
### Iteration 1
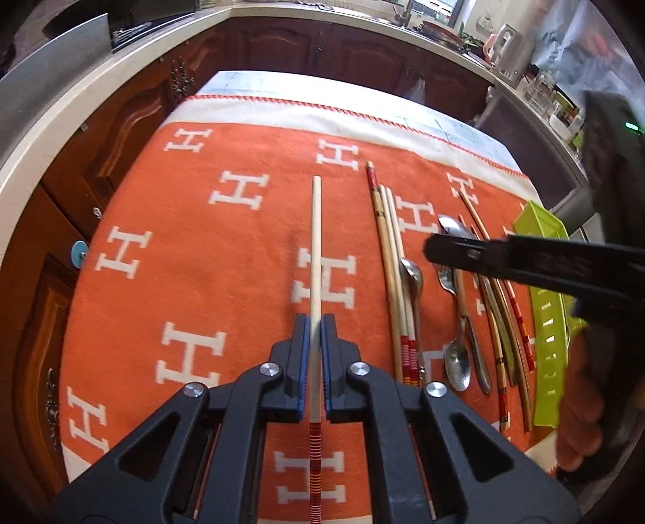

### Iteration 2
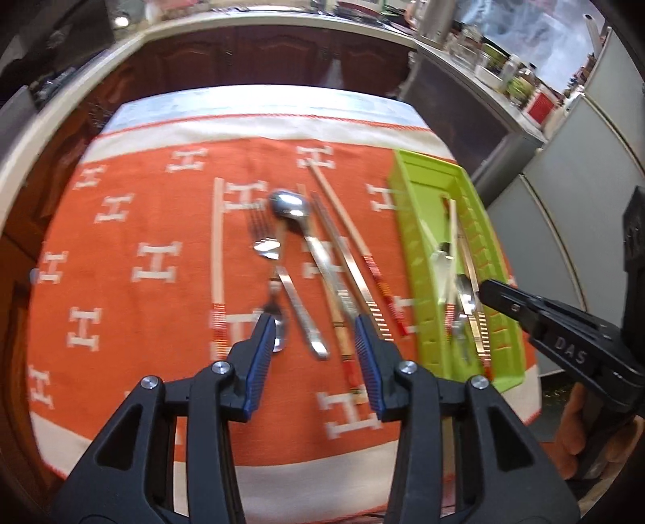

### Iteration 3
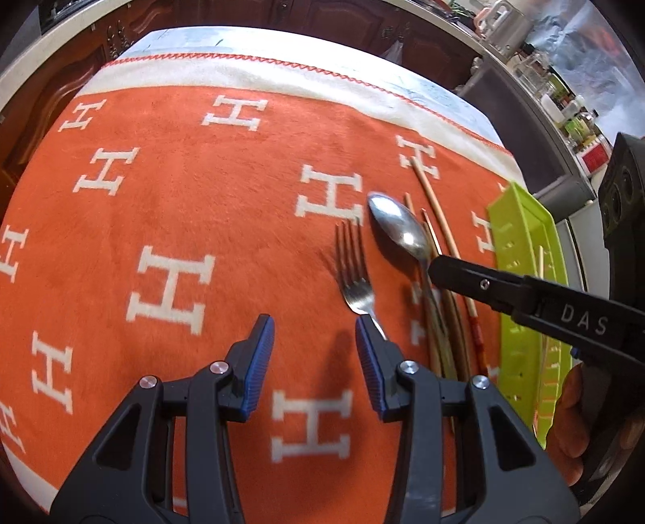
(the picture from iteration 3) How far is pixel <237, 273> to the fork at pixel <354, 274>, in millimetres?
Roughly 71 mm

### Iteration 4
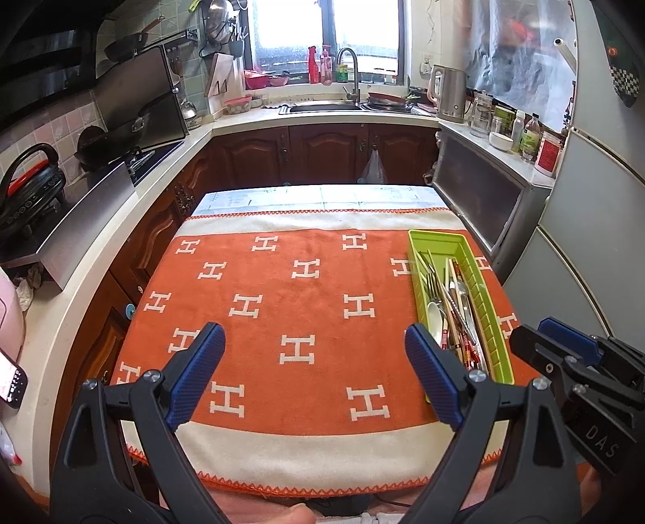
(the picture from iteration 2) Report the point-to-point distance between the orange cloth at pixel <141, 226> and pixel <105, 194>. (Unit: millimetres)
Roughly 100 mm
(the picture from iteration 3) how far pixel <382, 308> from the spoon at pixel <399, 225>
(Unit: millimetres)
Roughly 57 mm
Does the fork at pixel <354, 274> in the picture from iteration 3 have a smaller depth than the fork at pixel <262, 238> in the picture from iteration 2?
Yes
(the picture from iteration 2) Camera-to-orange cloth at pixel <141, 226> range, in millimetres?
Roughly 227 mm
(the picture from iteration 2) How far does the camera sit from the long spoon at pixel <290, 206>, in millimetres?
Roughly 257 mm
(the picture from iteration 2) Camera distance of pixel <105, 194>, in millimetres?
Roughly 237 mm
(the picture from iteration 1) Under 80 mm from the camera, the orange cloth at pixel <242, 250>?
No
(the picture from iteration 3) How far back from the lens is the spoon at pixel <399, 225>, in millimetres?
Roughly 163 mm
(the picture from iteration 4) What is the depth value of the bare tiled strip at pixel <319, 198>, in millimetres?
Roughly 614 mm
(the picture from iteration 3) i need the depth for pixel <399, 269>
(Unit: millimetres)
Roughly 164 mm
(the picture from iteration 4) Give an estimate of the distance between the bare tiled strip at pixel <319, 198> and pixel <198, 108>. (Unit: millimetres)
Roughly 919 mm
